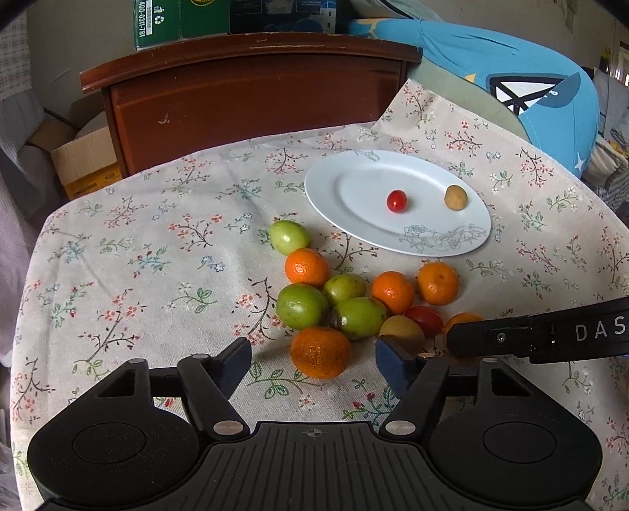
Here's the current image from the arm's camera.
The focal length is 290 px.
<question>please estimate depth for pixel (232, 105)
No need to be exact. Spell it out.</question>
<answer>Thirty-three centimetres.</answer>
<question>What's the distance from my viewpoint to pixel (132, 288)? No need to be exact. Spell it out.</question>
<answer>Twenty centimetres.</answer>
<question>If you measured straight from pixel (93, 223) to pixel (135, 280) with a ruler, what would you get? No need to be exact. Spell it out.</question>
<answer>Thirteen centimetres.</answer>
